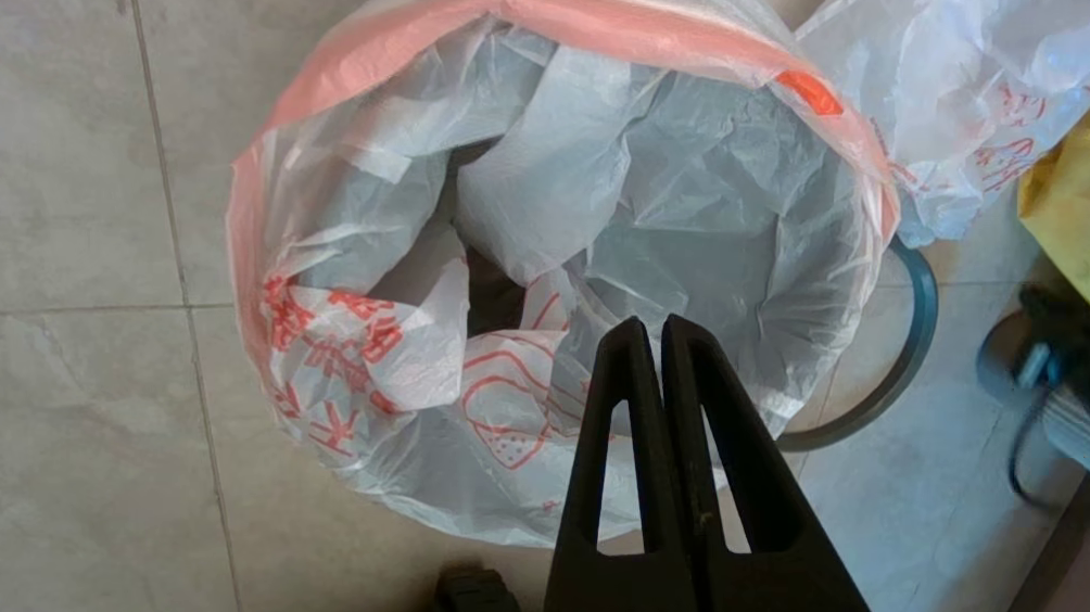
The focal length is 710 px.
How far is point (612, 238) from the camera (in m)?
0.382
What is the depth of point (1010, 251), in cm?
71.0
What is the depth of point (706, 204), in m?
0.325
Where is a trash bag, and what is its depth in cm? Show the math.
Position in the image: (560, 154)
Opposite edges: (258, 368), (828, 86)
Size in pixels = √((828 − 258)² + (368 − 86)²) = 636 px
Real size ≈ 22.7 cm
Distance from the camera = focal length × real size ÷ size in pixels = 710 × 22.7 ÷ 636 = 25.3 cm
